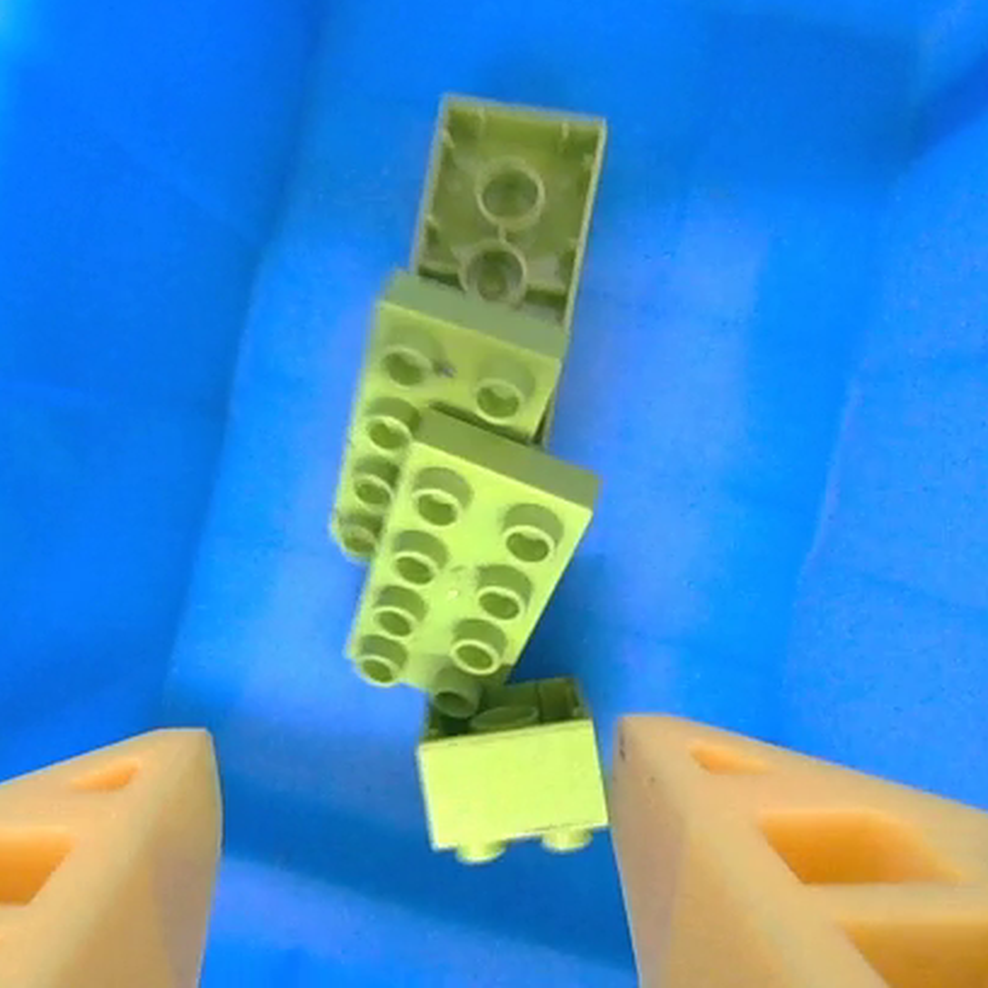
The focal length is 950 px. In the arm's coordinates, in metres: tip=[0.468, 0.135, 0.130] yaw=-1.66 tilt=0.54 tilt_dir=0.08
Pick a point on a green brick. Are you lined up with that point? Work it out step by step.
Green brick: pixel (487, 521)
Going straight down, the gripper lands at: (455, 649)
Error right in the image ≈ 0.007 m
Error up in the image ≈ 0.022 m
Image right, in the arm's axes = (cos(yaw), sin(yaw)) = (cos(-1.66), sin(-1.66)) = (-0.089, -0.996)
Image up, in the arm's axes = (-sin(yaw), cos(yaw)) = (0.996, -0.089)
Move = error right * image right + error up * image up = 0.007 * (-0.089, -0.996) + 0.022 * (0.996, -0.089) = (0.021, -0.009) m
Goal = tip + move = (0.468, 0.135) + (0.021, -0.009) = (0.489, 0.126) m
Distance to move = sqrt(0.021^2 + (-0.009)^2) = 0.023 m
Lined up (within 0.02 m)? 0.023 >= 0.02, so no
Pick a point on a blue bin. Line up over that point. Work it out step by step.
Blue bin: pixel (8, 529)
Going straight down, the gripper lands at: (455, 649)
Error right in the image ≈ -0.054 m
Error up in the image ≈ 0.023 m
Image right, in the arm's axes = (cos(yaw), sin(yaw)) = (cos(-1.66), sin(-1.66)) = (-0.089, -0.996)
Image up, in the arm's axes = (-sin(yaw), cos(yaw)) = (0.996, -0.089)
Move = error right * image right + error up * image up = -0.054 * (-0.089, -0.996) + 0.023 * (0.996, -0.089) = (0.028, 0.052) m
Goal = tip + move = (0.468, 0.135) + (0.028, 0.052) = (0.496, 0.187) m
Distance to move = sqrt(0.028^2 + 0.052^2) = 0.059 m
Lined up already (within 0.02 m)? 0.059 >= 0.02, so no
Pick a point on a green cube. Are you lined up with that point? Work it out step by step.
Green cube: pixel (444, 347)
Going straight down, the gripper lands at: (455, 649)
Error right in the image ≈ 0.001 m
Error up in the image ≈ 0.050 m
Image right, in the arm's axes = (cos(yaw), sin(yaw)) = (cos(-1.66), sin(-1.66)) = (-0.089, -0.996)
Image up, in the arm's axes = (-sin(yaw), cos(yaw)) = (0.996, -0.089)
Move = error right * image right + error up * image up = 0.001 * (-0.089, -0.996) + 0.050 * (0.996, -0.089) = (0.050, -0.005) m
Goal = tip + move = (0.468, 0.135) + (0.050, -0.005) = (0.518, 0.130) m
Distance to move = sqrt(0.050^2 + (-0.005)^2) = 0.050 m
Lined up (within 0.02 m)? 0.050 >= 0.02, so no
